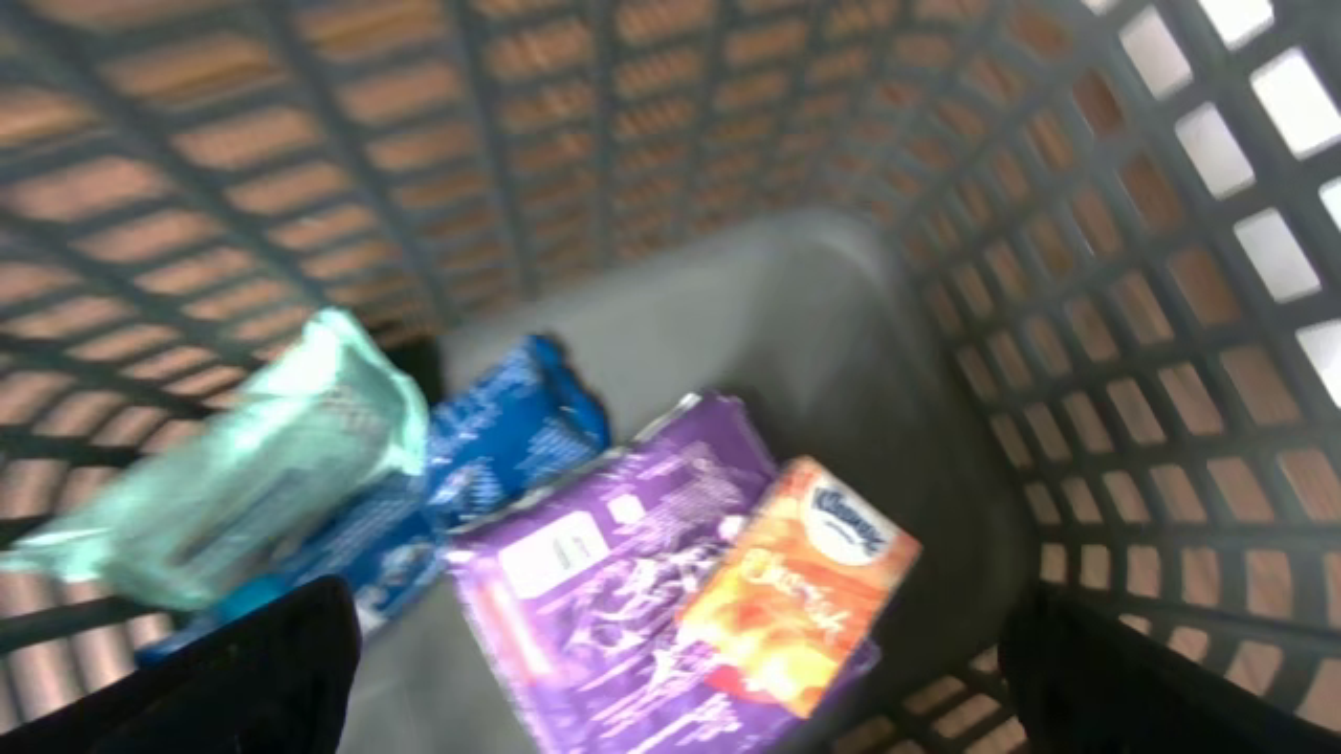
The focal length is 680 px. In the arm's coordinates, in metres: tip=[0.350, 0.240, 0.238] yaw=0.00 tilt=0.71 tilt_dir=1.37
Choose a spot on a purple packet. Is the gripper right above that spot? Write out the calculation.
Purple packet: at (579, 572)
Spot straight below the gripper: (600, 569)
Offset right in the picture ≈ -0.007 m
Offset up in the picture ≈ -0.001 m
Picture right, in the arm's axes = (cos(yaw), sin(yaw)) = (cos(0.00), sin(0.00)) = (1.000, 0.000)
Picture up, in the arm's axes = (-sin(yaw), cos(yaw)) = (0.000, 1.000)
Move = offset right * picture right + offset up * picture up = -0.007 * (1.000, 0.000) + (-0.001) * (0.000, 1.000) = (-0.007, -0.001) m
Goal = tip + move = (0.350, 0.240) + (-0.007, -0.001) = (0.343, 0.239) m
Length of the move = sqrt((-0.007)^2 + (-0.001)^2) = 0.007 m
Lined up (within 0.02 m)? 0.007 < 0.02, so yes
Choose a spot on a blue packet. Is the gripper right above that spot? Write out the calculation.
Blue packet: at (518, 430)
Spot straight below the gripper: (600, 569)
Offset right in the picture ≈ -0.034 m
Offset up in the picture ≈ 0.056 m
Picture right, in the arm's axes = (cos(yaw), sin(yaw)) = (cos(0.00), sin(0.00)) = (1.000, 0.000)
Picture up, in the arm's axes = (-sin(yaw), cos(yaw)) = (0.000, 1.000)
Move = offset right * picture right + offset up * picture up = -0.034 * (1.000, 0.000) + 0.056 * (0.000, 1.000) = (-0.034, 0.056) m
Goal = tip + move = (0.350, 0.240) + (-0.034, 0.056) = (0.316, 0.296) m
Length of the move = sqrt((-0.034)^2 + 0.056^2) = 0.066 m
Lined up (within 0.02 m)? 0.066 >= 0.02, so no
